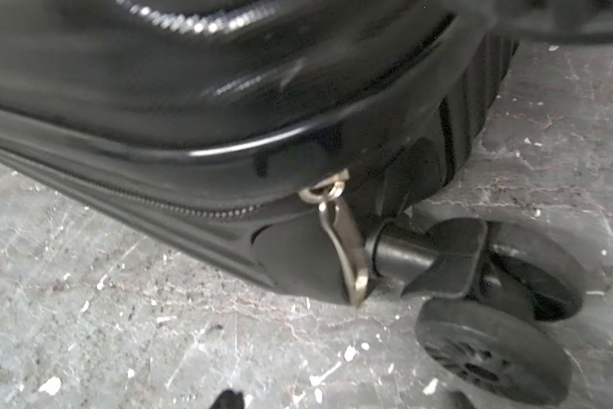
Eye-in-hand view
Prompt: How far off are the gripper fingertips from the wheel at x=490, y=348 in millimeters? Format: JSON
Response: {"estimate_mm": 52}

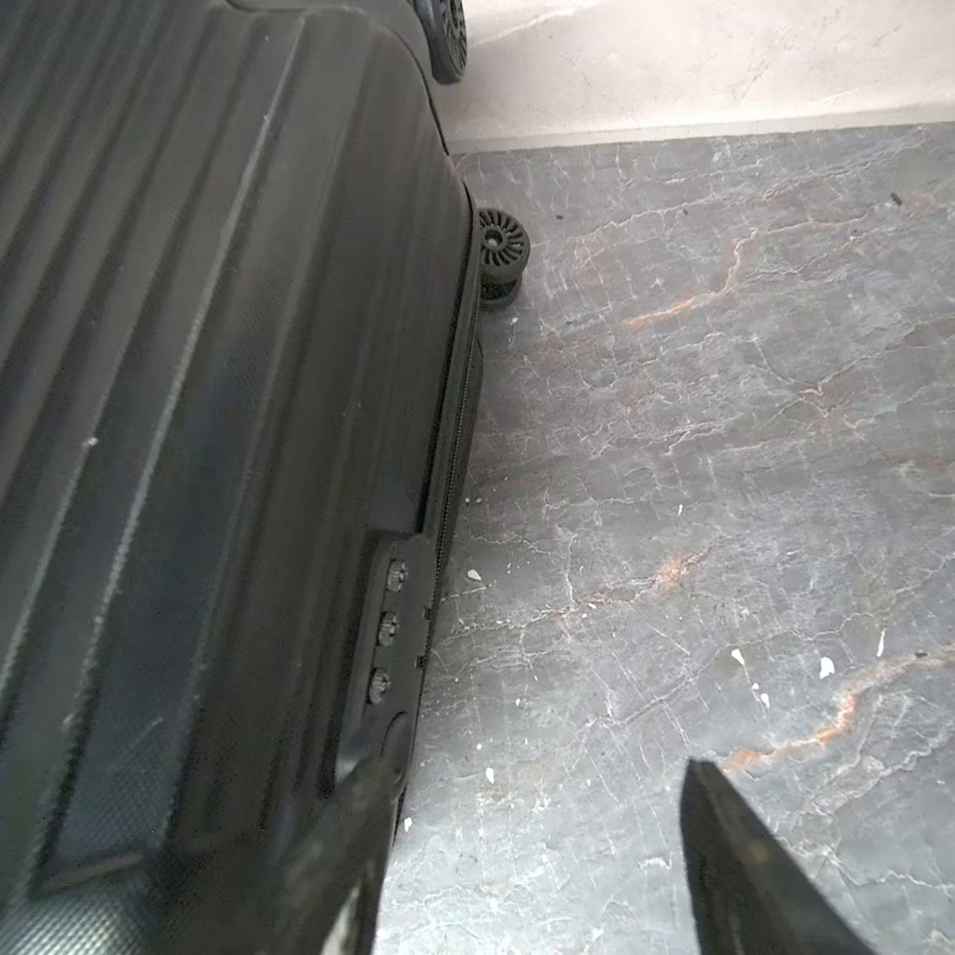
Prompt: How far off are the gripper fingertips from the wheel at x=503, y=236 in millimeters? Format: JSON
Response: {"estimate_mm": 377}

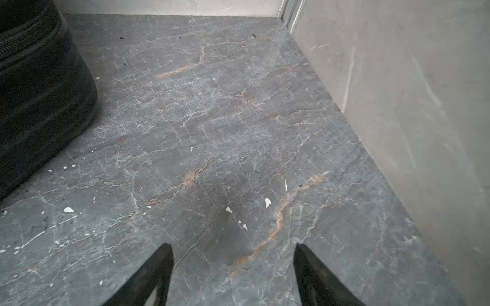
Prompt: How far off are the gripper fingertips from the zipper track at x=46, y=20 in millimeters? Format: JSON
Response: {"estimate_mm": 220}

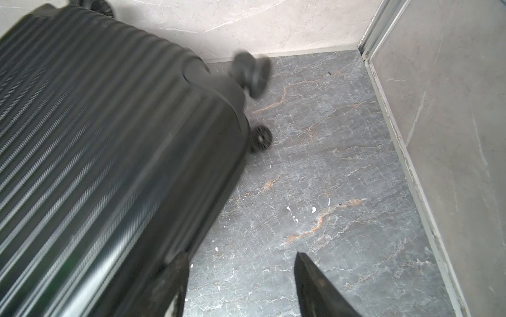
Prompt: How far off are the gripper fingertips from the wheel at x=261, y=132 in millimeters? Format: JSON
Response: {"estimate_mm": 323}

